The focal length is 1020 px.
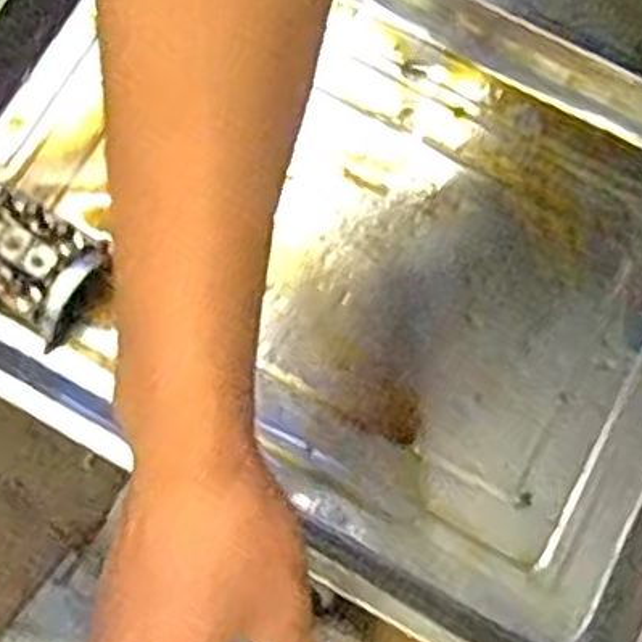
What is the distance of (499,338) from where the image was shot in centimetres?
59.2

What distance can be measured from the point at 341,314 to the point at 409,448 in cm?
8.6

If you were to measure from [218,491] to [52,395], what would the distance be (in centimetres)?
23.7

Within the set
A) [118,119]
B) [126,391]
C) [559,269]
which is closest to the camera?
[118,119]

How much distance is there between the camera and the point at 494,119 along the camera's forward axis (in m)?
0.62

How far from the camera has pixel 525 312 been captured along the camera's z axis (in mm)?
595

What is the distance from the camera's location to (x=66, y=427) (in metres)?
0.58

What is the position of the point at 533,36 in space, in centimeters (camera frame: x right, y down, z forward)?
(13.5, -18.0, 63.4)

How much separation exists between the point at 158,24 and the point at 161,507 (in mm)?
176

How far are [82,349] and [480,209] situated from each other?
249 millimetres

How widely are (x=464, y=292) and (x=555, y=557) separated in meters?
0.16

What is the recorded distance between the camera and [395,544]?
0.55 m

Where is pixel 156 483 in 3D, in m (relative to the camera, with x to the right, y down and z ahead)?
(-0.061, 0.060, 0.384)

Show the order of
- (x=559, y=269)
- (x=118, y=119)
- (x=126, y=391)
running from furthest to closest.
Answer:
(x=559, y=269), (x=126, y=391), (x=118, y=119)

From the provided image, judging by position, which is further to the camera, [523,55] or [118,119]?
[523,55]

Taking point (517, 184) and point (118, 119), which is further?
point (517, 184)

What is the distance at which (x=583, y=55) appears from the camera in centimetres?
62.9

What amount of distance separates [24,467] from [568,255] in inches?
13.21

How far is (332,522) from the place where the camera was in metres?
0.56

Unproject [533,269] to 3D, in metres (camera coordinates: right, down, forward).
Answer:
(0.126, -0.031, 0.603)

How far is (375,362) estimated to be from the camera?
0.59 m

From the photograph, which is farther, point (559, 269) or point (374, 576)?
point (559, 269)

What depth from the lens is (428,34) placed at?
2.060 ft
